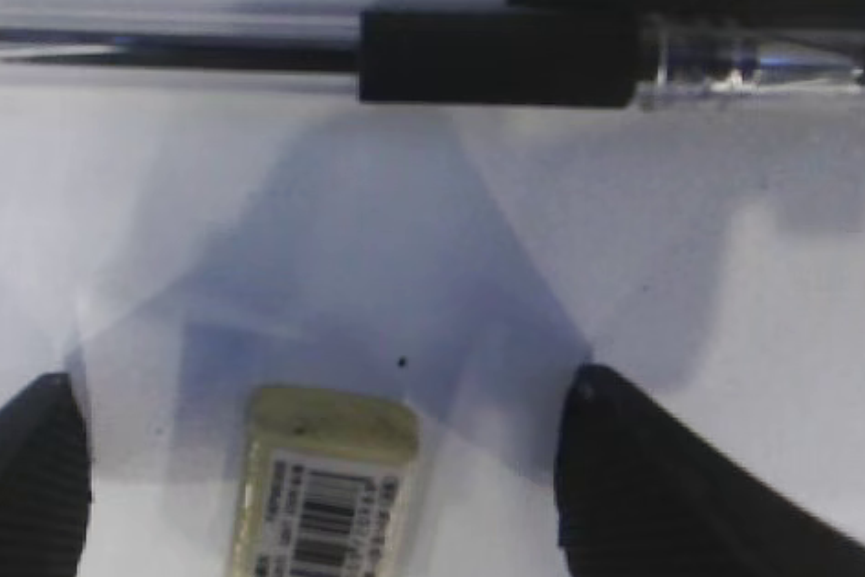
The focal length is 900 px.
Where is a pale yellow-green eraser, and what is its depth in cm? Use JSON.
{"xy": [330, 453], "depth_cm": 11.1}
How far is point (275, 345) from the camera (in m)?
0.119
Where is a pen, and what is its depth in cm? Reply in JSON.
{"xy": [653, 48], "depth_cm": 9.7}
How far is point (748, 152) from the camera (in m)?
0.109
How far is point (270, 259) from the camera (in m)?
0.115
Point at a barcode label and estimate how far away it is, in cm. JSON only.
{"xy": [327, 521], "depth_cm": 11.4}
